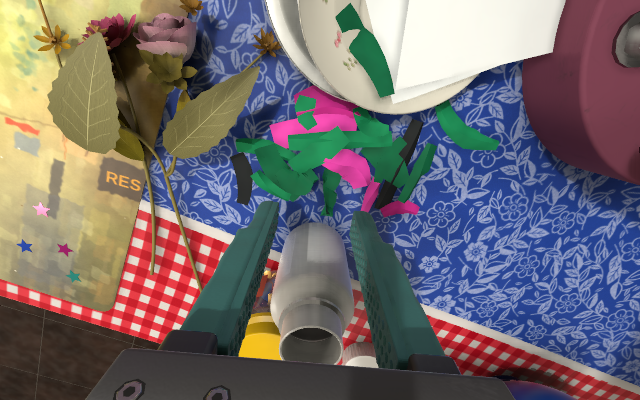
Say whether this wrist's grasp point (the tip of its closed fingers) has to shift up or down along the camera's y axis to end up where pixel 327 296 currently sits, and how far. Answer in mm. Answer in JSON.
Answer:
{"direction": "down", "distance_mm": 42}

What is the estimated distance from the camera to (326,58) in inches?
6.28

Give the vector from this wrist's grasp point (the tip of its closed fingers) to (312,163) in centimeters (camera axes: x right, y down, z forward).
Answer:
(-0.2, -3.8, 3.1)

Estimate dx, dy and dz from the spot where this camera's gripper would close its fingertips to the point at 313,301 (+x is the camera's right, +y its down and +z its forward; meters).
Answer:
(0.000, 0.042, -0.023)

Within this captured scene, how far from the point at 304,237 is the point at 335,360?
80 mm

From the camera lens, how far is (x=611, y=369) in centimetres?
28.1

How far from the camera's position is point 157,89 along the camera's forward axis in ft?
0.601

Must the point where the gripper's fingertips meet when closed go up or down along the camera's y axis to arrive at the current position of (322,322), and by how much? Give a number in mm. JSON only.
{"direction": "down", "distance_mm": 49}

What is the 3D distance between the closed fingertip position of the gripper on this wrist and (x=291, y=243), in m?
0.039

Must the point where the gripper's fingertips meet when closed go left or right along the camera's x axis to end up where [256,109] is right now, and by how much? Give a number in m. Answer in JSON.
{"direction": "left", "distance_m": 0.041}

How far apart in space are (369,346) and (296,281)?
0.510ft

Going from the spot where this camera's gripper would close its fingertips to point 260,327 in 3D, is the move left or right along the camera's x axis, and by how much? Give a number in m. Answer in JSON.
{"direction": "left", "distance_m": 0.036}

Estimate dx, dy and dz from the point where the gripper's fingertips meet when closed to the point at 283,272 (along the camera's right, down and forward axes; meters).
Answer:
(-0.019, 0.033, -0.001)

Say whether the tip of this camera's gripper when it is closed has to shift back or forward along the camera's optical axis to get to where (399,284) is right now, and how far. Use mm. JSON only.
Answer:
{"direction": "back", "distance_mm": 65}

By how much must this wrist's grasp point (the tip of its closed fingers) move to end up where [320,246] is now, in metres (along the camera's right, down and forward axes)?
(0.003, 0.020, 0.016)

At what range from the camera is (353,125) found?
0.190 metres

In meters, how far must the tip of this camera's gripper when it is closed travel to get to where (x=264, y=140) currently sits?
0.071

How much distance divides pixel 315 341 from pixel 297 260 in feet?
0.158

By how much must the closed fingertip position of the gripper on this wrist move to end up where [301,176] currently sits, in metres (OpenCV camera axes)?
(-0.011, -0.029, 0.033)

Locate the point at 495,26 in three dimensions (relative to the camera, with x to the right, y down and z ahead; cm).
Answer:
(9.5, -9.4, 14.8)
